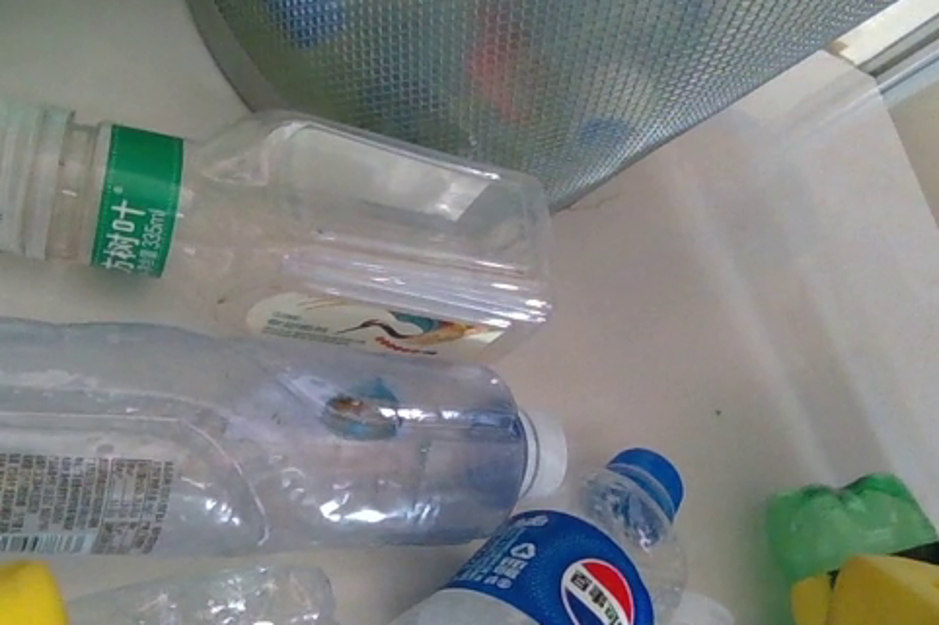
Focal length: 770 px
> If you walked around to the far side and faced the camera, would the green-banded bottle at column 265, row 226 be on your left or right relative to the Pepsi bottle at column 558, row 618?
right
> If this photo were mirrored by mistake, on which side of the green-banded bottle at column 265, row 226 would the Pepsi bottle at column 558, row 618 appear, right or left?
left
